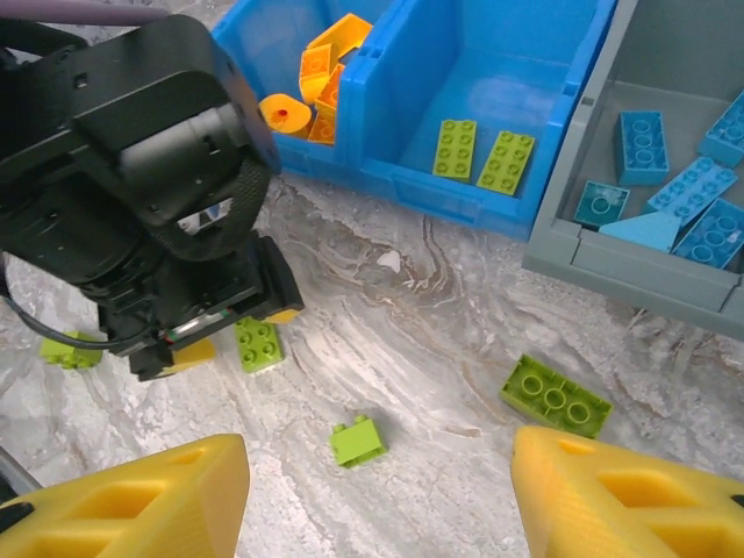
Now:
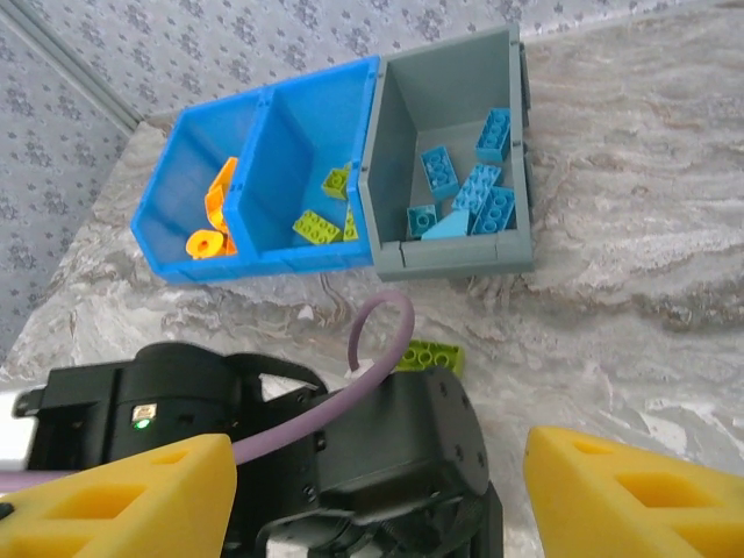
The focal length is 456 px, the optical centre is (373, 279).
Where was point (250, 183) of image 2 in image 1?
[390, 54]
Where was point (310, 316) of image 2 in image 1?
[396, 268]
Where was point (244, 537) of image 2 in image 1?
moved
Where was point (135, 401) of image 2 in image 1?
moved
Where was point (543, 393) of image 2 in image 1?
hidden
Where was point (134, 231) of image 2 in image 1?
hidden
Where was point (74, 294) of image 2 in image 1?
hidden
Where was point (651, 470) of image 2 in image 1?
on the gripper
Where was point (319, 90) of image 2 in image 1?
out of view
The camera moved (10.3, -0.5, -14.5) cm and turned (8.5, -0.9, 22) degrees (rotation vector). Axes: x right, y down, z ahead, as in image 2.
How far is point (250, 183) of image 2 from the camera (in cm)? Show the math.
In image 1: (390, 54)
Lens distortion: small
Without the rotation = (390, 54) rotated by (-8.5, 0.9, -22) degrees = (328, 139)
Shift in x = 328 - 250 = 78 px
Pixels from centre = 328 - 373 = -45 px
Depth = (focal length × move right - pixels from centre × move ahead) / shift = (456 × 10.3 - (-45) × (-14.5)) / 78 = (4696.8 - 652.5) / 78 = 4044.3 / 78 = 51.9 cm
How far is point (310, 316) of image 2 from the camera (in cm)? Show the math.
In image 1: (396, 268)
Lens distortion: small
Without the rotation = (396, 268) rotated by (-8.5, 0.9, -22) degrees = (410, 325)
Shift in x = 410 - 310 = 100 px
Pixels from centre = 410 - 373 = 37 px
Depth = (focal length × move right - pixels from centre × move ahead) / shift = (456 × 10.3 - 37 × (-14.5)) / 100 = (4696.8 - (-536.5)) / 100 = 5233.3 / 100 = 52.3 cm
